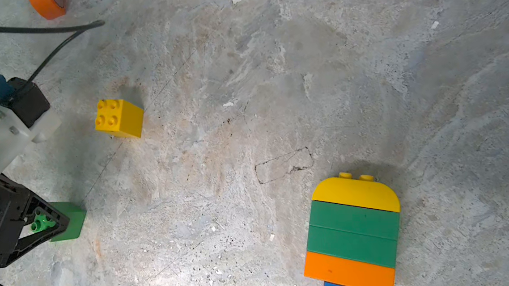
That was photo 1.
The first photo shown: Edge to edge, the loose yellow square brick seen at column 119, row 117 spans 2 in.
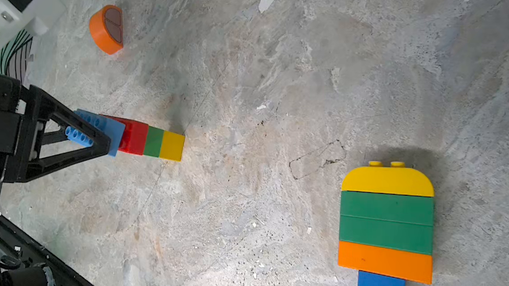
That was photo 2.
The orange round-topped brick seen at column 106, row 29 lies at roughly 18 in from the camera.
